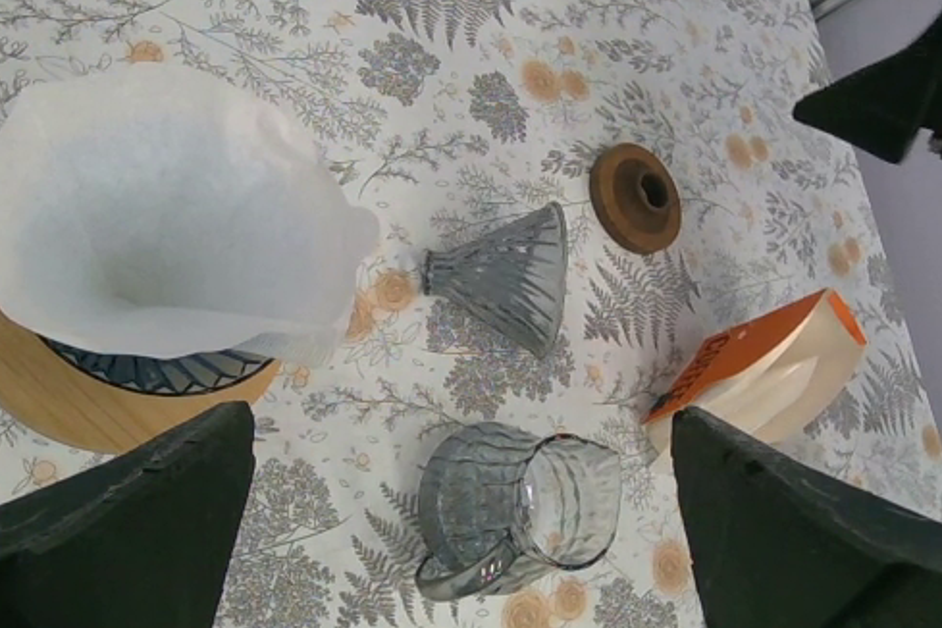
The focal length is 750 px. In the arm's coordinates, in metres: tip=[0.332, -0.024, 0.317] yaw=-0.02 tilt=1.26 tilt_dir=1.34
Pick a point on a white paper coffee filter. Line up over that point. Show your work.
White paper coffee filter: pixel (162, 216)
Going straight down, the gripper lands at: (149, 518)
Gap right in the picture ≈ -0.042 m
Gap up in the picture ≈ 0.088 m
Picture right, in the arm's axes = (cos(yaw), sin(yaw)) = (cos(-0.02), sin(-0.02)) = (1.000, -0.020)
Picture up, in the arm's axes = (-sin(yaw), cos(yaw)) = (0.020, 1.000)
Move = gap right × picture right + gap up × picture up = -0.042 × (1.000, -0.020) + 0.088 × (0.020, 1.000) = (-0.040, 0.089) m
Goal = tip + move = (0.332, -0.024) + (-0.040, 0.089) = (0.292, 0.065) m
Length of the move = √((-0.040)² + 0.089²) = 0.098 m
Already lined up (within 0.02 m)? 0.098 ≥ 0.02, so no
